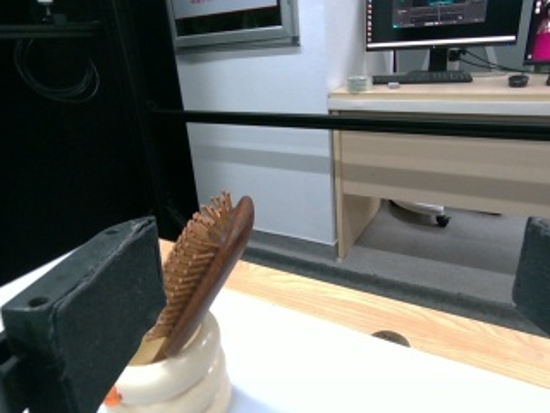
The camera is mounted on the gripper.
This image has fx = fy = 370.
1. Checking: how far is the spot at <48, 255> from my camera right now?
1.52 m
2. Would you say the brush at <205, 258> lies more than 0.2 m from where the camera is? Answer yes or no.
yes
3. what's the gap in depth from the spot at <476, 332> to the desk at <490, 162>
0.78 m
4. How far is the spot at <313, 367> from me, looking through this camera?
0.39 m
